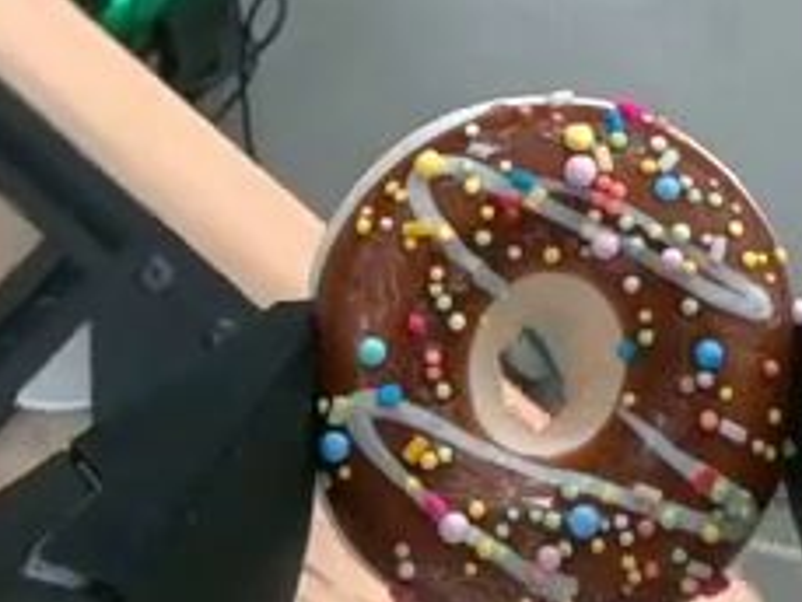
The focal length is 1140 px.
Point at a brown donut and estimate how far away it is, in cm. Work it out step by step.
Position in the image: (548, 222)
Edges: (320, 369), (789, 369)
Span in the image = 789 - 320 = 469 px
Real span ≈ 4.0 cm
Distance = focal length × real span / span in the image = 1140 × 4.0 / 469 = 9.7 cm
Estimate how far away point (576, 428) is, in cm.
9.8
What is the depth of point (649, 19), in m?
1.25
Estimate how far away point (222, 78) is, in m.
1.13
